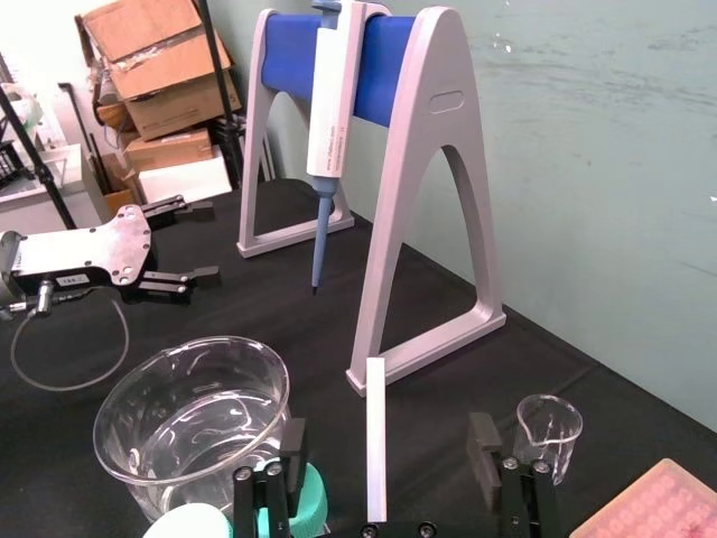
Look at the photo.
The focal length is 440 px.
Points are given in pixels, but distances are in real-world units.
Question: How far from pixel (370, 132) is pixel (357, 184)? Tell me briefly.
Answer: 16.5 centimetres or so.

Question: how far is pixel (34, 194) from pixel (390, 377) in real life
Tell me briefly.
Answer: Looks like 109.4 centimetres.

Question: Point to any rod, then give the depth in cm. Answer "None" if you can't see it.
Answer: (378, 437), 17.4 centimetres

